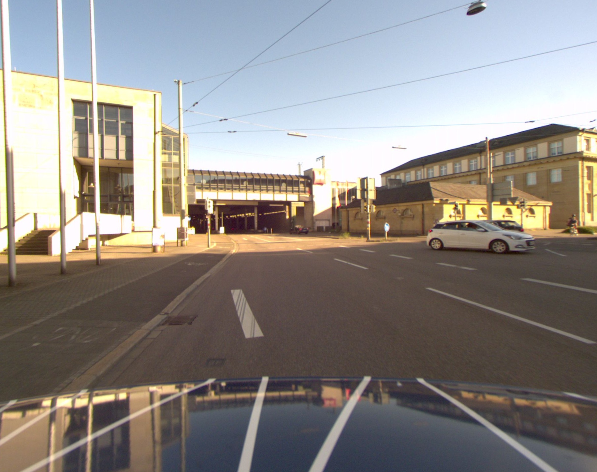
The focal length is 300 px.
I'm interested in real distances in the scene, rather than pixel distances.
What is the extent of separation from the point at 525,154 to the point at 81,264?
5914 cm

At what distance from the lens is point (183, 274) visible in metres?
9.46

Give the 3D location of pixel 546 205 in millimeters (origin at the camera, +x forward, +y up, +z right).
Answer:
(41427, 3853, 30342)

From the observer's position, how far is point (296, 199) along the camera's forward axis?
52.7 m

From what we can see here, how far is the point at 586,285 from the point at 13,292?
13.5m

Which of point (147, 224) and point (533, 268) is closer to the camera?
point (533, 268)

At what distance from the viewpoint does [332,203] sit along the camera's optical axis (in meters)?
65.1

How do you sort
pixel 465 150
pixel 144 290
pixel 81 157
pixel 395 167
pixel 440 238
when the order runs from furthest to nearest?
pixel 395 167 > pixel 465 150 > pixel 81 157 > pixel 440 238 > pixel 144 290

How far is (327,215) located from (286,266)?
44322mm

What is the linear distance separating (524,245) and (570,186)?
43.0 metres

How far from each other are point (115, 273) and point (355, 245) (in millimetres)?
14534

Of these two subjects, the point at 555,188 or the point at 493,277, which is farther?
the point at 555,188

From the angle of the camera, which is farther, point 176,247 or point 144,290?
point 176,247

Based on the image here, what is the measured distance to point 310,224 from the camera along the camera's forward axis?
55.3 m

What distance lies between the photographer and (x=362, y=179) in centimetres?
2503

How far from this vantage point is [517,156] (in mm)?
50607

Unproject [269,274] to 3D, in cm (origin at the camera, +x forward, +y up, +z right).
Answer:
(979, -125, -102)

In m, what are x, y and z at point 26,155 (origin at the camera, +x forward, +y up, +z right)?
(17.37, 5.20, -17.64)

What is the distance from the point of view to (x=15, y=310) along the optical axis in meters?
5.19

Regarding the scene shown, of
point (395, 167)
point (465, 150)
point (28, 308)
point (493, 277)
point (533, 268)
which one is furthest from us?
point (395, 167)

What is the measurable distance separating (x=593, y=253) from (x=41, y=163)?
97.4 ft

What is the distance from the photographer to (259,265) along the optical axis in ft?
39.3

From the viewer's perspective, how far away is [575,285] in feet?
25.9
